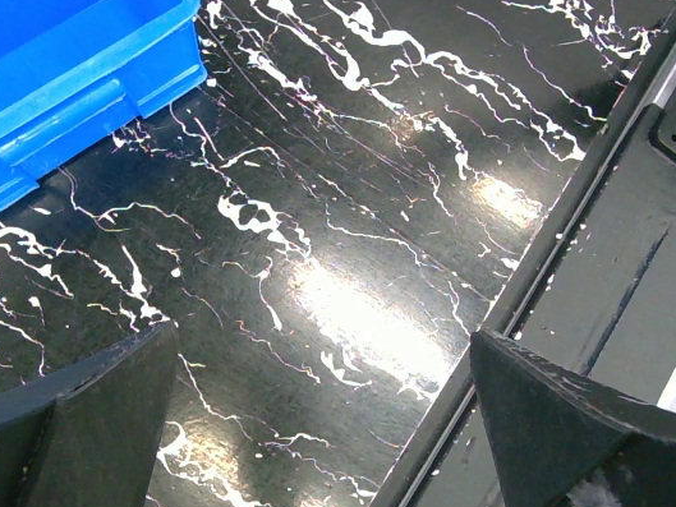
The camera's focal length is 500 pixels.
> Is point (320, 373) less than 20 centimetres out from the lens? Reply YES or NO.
NO
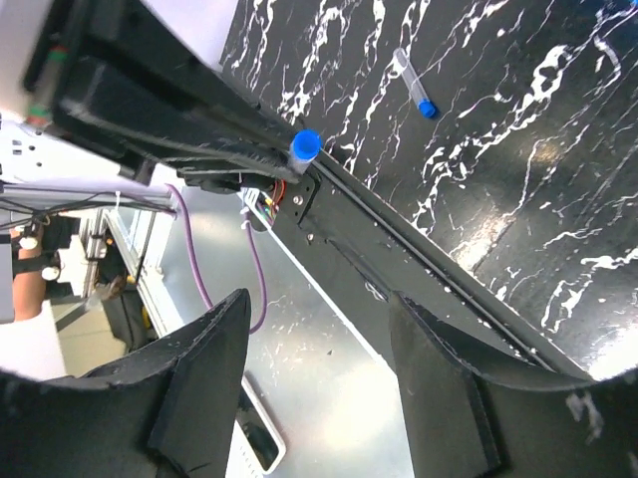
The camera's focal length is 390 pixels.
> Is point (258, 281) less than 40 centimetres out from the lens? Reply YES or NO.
NO
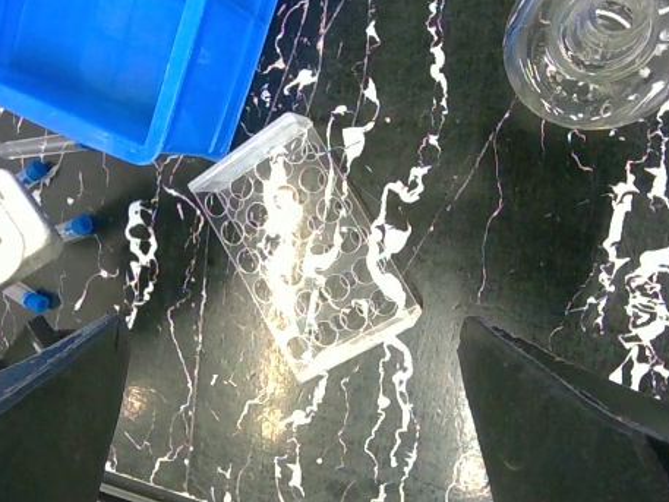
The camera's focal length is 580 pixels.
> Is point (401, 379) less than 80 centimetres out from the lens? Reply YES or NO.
YES
